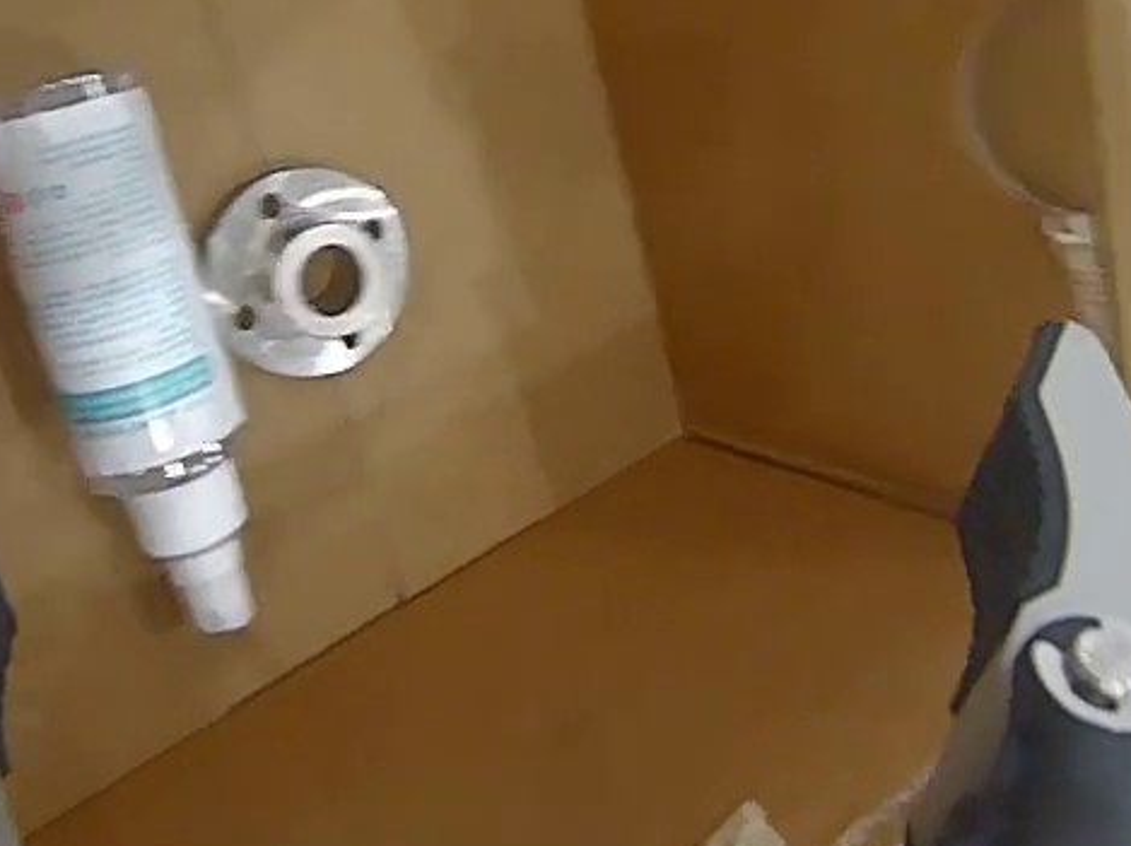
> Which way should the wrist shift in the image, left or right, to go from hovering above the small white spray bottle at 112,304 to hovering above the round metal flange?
Right
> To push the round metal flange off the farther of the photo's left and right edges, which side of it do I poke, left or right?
Left
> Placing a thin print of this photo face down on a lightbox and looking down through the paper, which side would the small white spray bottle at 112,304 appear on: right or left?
Right
